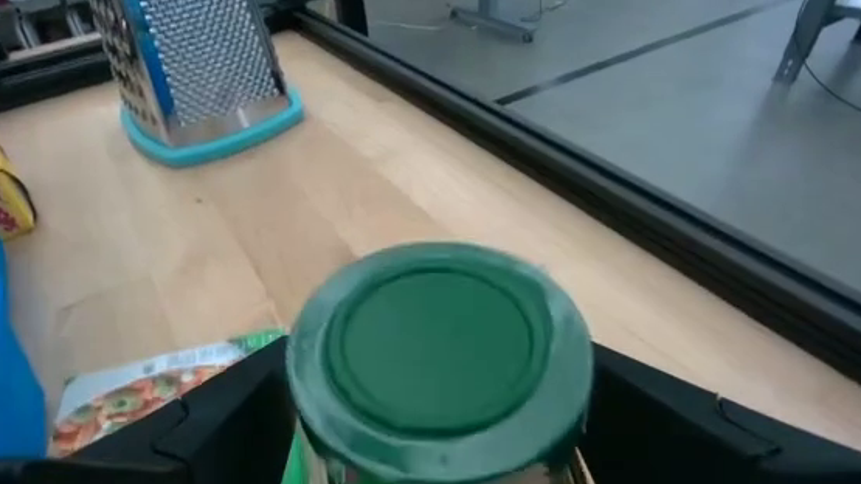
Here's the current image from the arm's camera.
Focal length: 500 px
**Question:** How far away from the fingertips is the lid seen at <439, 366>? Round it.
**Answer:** I'd put it at 0.04 meters.

